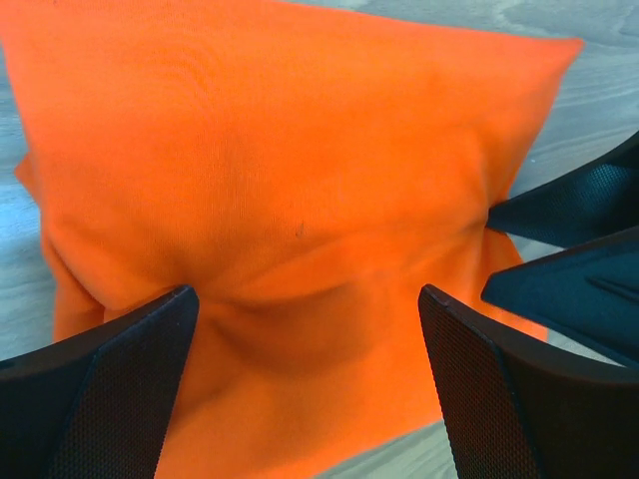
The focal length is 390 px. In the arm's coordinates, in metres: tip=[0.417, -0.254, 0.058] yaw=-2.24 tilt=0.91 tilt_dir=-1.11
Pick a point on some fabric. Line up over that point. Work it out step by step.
Fabric: pixel (301, 162)
Where the gripper would land: (289, 287)
Offset right in the picture ≈ 0.005 m
Offset up in the picture ≈ 0.051 m
Picture right, in the arm's axes = (cos(yaw), sin(yaw)) = (cos(-2.24), sin(-2.24)) = (-0.620, -0.784)
Picture up, in the arm's axes = (-sin(yaw), cos(yaw)) = (0.784, -0.620)
Move = offset right × picture right + offset up × picture up = 0.005 × (-0.620, -0.784) + 0.051 × (0.784, -0.620) = (0.037, -0.036) m
Target = tip + move = (0.417, -0.254) + (0.037, -0.036) = (0.454, -0.290) m
Distance to move = √(0.037² + (-0.036)²) = 0.052 m
Already lined up (within 0.02 m)? 0.052 ≥ 0.02, so no
